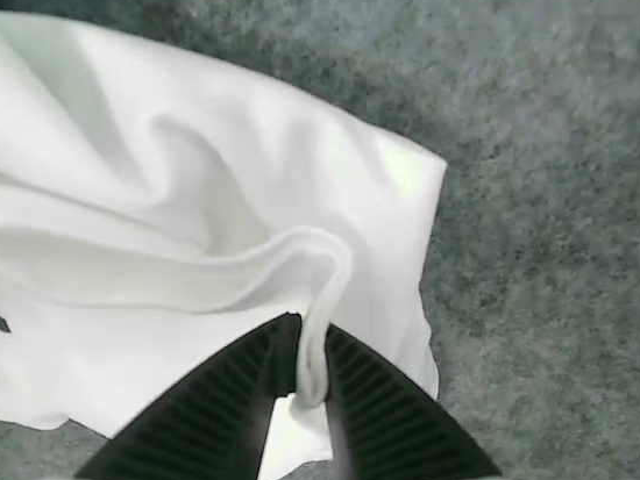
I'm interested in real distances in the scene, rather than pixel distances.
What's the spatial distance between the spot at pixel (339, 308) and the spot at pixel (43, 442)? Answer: 135 mm.
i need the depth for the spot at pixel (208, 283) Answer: 135 mm.
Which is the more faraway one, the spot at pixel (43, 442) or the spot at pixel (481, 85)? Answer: The spot at pixel (43, 442).
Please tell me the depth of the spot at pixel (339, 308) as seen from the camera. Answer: 136 mm.
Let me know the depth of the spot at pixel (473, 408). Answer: 180 mm.
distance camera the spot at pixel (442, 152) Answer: 143 mm.
